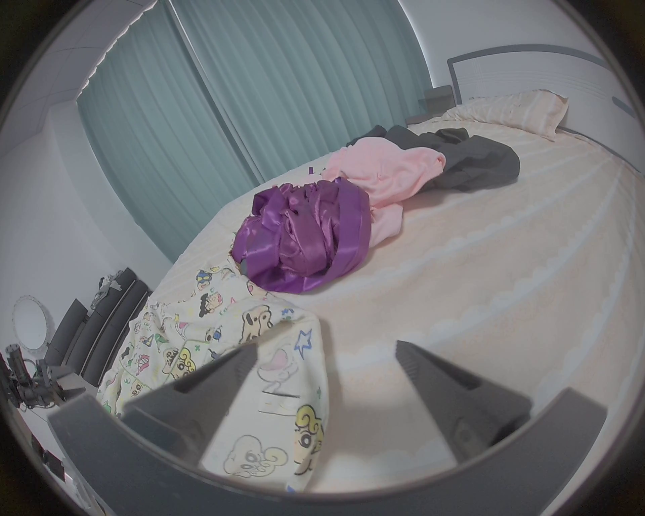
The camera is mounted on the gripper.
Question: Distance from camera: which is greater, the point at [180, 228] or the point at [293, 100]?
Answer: the point at [180, 228]

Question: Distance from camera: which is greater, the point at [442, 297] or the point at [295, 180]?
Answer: the point at [295, 180]

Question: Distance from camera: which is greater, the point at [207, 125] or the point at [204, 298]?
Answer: the point at [207, 125]

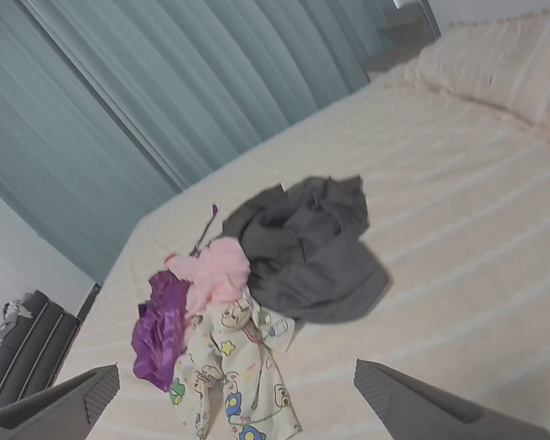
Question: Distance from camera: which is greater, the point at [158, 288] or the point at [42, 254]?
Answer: the point at [42, 254]

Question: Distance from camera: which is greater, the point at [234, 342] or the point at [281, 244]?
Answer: the point at [281, 244]

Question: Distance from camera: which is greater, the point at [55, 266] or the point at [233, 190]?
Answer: the point at [55, 266]

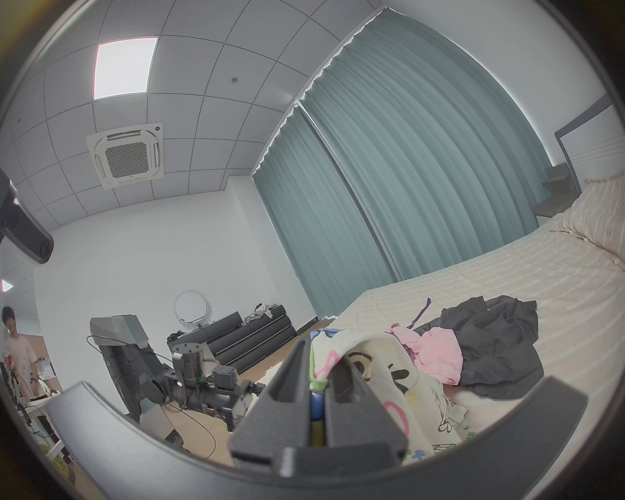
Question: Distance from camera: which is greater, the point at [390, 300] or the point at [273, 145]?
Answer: the point at [273, 145]

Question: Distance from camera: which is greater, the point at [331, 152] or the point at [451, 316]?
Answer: the point at [331, 152]

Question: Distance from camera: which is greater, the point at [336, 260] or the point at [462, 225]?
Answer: the point at [336, 260]

